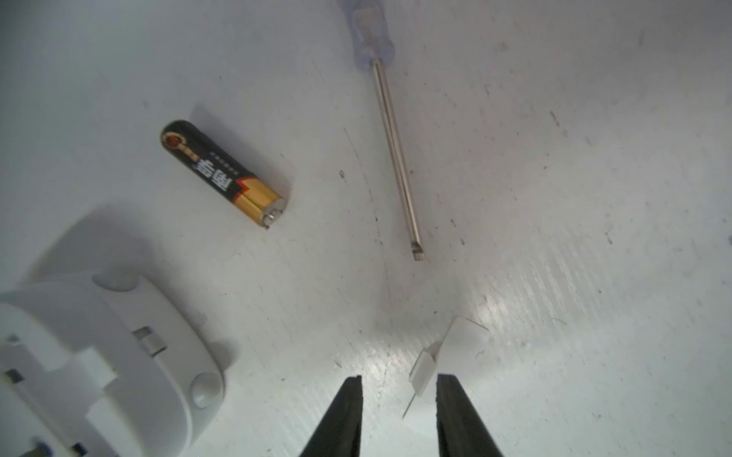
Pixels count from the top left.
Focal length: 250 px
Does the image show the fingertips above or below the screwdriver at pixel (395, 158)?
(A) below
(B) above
(A) below
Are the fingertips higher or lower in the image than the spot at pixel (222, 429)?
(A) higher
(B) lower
(A) higher
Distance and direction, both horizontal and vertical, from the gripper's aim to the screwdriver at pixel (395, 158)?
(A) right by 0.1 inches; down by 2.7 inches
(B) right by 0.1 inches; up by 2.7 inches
(B) right by 0.1 inches; up by 2.7 inches
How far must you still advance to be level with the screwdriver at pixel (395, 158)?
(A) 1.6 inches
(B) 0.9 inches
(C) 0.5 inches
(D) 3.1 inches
(A) 1.6 inches
